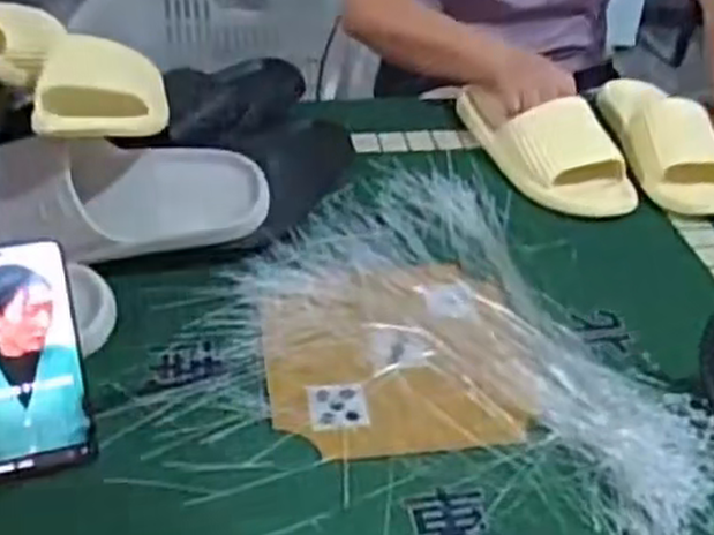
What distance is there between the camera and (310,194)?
0.891 meters

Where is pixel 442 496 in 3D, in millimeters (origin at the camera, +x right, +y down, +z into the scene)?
(58, 155, 608)

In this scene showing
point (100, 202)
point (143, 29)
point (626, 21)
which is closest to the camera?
point (100, 202)

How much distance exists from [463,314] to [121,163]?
0.316 m

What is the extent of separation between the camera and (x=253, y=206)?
2.589ft

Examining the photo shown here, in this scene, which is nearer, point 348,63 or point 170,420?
point 170,420

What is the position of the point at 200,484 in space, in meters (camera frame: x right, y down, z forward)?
(-0.105, 0.146, 0.605)

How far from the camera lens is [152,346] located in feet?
2.331

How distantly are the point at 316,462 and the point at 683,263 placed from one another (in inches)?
16.24

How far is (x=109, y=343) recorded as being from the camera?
706 mm

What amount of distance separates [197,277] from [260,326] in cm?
8.0

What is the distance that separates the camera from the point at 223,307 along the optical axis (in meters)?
0.754

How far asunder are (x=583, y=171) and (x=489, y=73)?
18.4 cm

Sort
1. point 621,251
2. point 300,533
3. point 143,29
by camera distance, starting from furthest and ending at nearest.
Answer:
point 143,29 → point 621,251 → point 300,533

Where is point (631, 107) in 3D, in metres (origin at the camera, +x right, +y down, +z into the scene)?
(0.309, -0.180, 1.008)

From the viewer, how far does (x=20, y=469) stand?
601mm

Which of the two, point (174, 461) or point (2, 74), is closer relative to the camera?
point (174, 461)

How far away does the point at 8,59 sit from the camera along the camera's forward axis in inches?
30.21

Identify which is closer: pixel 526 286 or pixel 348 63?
pixel 526 286

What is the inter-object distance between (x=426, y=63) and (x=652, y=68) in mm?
1802

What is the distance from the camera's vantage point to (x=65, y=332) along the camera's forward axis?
588 millimetres

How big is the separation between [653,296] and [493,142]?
0.264 metres

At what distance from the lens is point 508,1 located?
121.9cm
